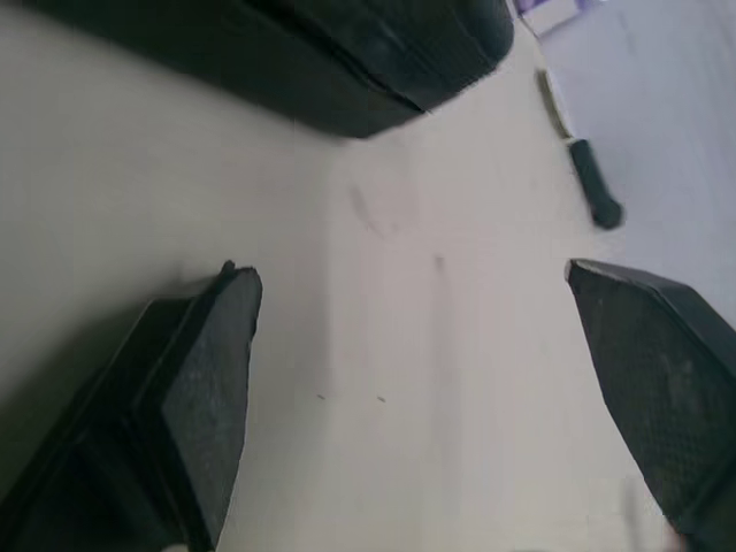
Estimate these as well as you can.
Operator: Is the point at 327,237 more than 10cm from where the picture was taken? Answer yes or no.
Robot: yes
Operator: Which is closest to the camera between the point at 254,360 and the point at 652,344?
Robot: the point at 652,344
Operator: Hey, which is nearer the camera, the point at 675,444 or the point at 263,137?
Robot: the point at 675,444
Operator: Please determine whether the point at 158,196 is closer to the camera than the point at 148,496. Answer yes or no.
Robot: no
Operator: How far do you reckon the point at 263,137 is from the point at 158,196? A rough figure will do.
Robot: approximately 4cm
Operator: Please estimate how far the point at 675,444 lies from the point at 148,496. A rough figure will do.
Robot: approximately 7cm
